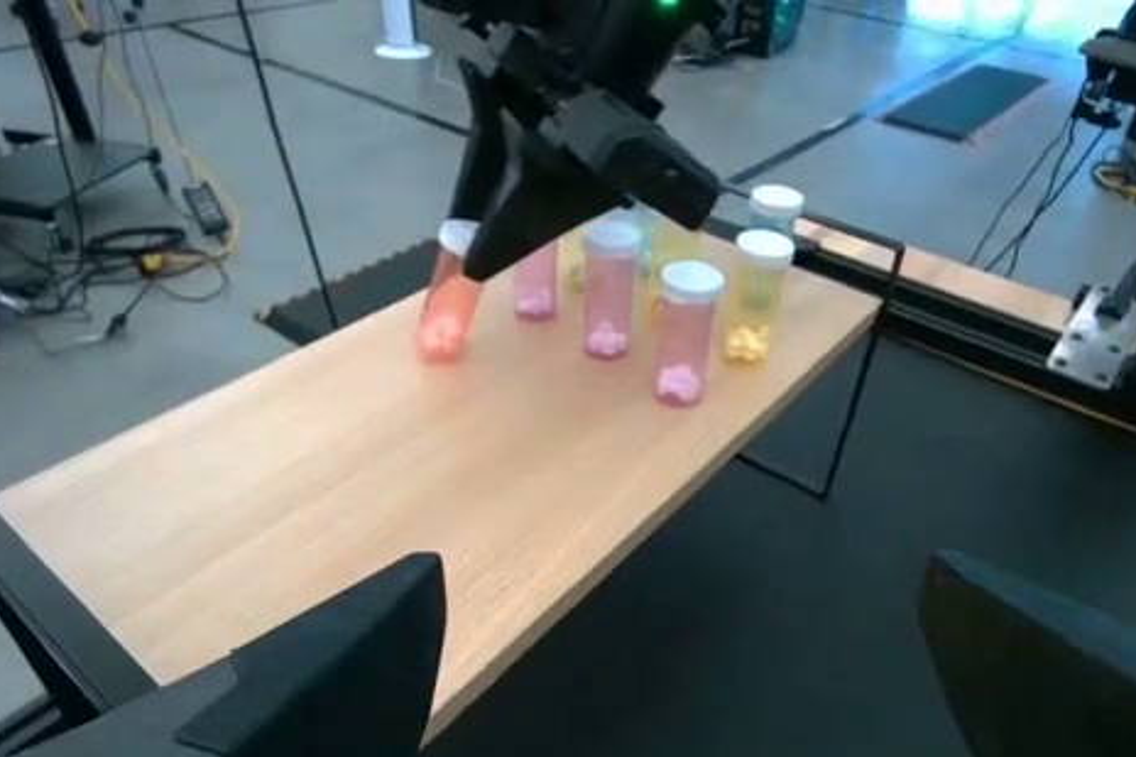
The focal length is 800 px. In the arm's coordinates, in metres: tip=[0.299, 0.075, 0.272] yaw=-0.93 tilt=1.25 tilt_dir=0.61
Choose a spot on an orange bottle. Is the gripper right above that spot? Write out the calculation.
Orange bottle: pixel (449, 309)
Going straight down, the gripper lands: below the image
Error right in the image ≈ -0.084 m
Error up in the image ≈ 0.270 m
Image right, in the arm's axes = (cos(yaw), sin(yaw)) = (cos(-0.93), sin(-0.93)) = (0.598, -0.802)
Image up, in the arm's axes = (-sin(yaw), cos(yaw)) = (0.802, 0.598)
Move = error right × image right + error up × image up = -0.084 × (0.598, -0.802) + 0.270 × (0.802, 0.598) = (0.166, 0.229) m
New position = tip + move = (0.299, 0.075) + (0.166, 0.229) = (0.465, 0.304) m
Distance to move = √(0.166² + 0.229²) = 0.283 m
Lined up (within 0.02 m)? 0.283 ≥ 0.02, so no
